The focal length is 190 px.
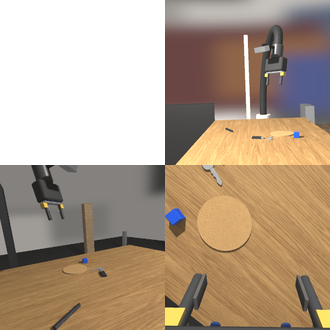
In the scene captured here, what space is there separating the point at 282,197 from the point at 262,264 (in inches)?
5.09

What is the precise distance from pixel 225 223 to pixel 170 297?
191mm

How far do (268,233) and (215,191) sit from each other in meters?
0.120

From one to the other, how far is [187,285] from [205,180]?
205 mm

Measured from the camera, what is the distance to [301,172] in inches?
12.79

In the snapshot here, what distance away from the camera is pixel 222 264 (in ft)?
1.218

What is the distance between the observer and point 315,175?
32.5 cm

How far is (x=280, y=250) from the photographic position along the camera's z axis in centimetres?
35.8

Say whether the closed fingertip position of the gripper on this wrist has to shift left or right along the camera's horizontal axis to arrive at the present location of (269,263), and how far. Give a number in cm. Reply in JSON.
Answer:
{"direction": "right", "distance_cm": 3.9}

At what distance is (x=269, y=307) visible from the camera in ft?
1.268

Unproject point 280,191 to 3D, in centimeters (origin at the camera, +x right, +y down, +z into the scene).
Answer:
(5.9, -10.0, 33.4)

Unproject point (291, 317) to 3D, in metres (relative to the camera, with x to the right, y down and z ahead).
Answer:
(0.091, 0.145, 0.389)

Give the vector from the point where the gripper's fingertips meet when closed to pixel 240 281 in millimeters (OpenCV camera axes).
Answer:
(-17, 42, 226)

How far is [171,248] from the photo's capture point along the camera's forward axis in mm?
369

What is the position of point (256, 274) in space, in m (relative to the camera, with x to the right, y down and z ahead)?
(0.018, 0.053, 0.372)

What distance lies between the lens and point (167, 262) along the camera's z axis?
376 millimetres

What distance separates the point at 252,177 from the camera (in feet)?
1.087

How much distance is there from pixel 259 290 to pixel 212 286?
0.308ft

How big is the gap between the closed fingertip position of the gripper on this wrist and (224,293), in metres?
0.248

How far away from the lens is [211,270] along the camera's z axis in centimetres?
37.5
